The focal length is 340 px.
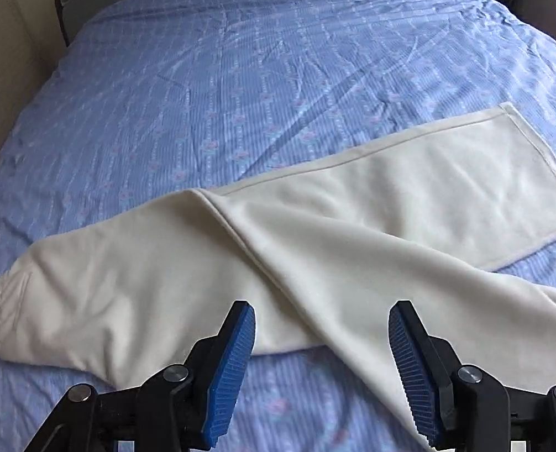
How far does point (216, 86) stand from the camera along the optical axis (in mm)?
622

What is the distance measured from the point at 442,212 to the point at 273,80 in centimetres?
39.2

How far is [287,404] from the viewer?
298 millimetres

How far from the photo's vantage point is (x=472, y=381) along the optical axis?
65mm

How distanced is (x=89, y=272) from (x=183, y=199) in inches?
6.94

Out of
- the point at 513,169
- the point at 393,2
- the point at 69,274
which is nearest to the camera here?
the point at 513,169

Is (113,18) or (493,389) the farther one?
(113,18)

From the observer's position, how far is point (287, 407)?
0.29 m

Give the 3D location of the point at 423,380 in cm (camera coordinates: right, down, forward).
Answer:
(3.6, 4.0, 7.4)

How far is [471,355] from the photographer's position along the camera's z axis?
0.901 ft

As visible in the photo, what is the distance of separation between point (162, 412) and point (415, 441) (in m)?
0.28

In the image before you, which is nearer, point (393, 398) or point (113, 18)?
point (393, 398)

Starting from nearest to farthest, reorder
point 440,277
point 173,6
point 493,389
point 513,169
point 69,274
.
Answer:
point 493,389, point 440,277, point 513,169, point 69,274, point 173,6

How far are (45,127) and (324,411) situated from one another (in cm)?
99.2

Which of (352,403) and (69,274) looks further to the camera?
(69,274)

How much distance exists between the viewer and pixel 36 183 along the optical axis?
0.63m

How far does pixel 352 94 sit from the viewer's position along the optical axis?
0.52 meters

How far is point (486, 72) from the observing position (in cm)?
49.1

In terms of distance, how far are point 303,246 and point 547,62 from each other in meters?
0.65

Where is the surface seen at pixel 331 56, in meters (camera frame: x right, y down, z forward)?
(0.097, -0.333, 0.603)

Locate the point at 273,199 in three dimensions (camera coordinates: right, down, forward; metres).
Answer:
(-0.006, -0.034, 0.432)

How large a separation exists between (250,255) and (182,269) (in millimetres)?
88

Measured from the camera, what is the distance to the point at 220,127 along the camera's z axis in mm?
538
